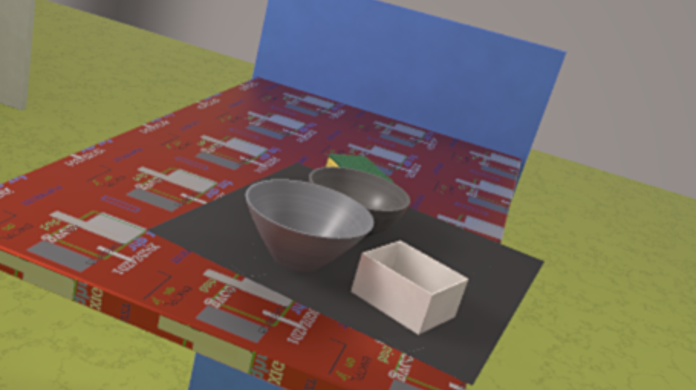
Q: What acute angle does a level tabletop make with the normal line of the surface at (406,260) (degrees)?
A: 0
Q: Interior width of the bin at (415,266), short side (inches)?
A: 2.8
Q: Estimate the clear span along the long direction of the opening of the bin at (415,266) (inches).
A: 3.6
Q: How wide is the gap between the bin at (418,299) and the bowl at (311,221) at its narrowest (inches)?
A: 0.5
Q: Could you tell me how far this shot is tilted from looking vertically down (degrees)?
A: 69
